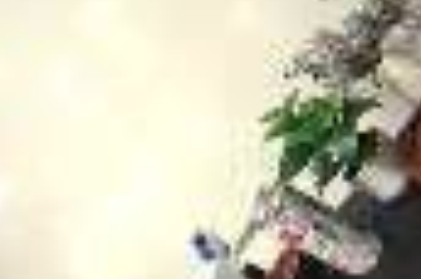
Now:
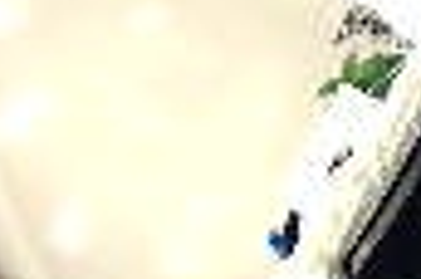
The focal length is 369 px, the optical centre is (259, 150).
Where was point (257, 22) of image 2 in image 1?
[213, 37]
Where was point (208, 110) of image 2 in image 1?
[150, 108]
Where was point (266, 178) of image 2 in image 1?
[190, 186]
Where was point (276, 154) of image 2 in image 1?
[206, 159]
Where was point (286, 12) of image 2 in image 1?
[241, 34]
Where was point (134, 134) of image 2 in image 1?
[74, 118]
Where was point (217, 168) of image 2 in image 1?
[148, 165]
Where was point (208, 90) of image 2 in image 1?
[154, 90]
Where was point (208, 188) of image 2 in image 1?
[135, 182]
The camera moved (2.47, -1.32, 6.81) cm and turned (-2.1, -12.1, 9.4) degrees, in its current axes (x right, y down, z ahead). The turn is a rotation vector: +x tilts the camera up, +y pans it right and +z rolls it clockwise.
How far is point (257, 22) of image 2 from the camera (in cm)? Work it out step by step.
In image 1: (213, 37)
Lens distortion: too large to triangulate
Estimated depth ≈ 65.3 cm
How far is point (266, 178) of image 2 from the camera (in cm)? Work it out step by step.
In image 1: (190, 186)
Lens distortion: small
Corrected for the turn = (190, 186) rotated by (2.1, 12.1, -9.4) degrees = (274, 176)
Shift in x = 274 − 266 = 8 px, too small to triangulate
Estimated depth ≈ 88.3 cm
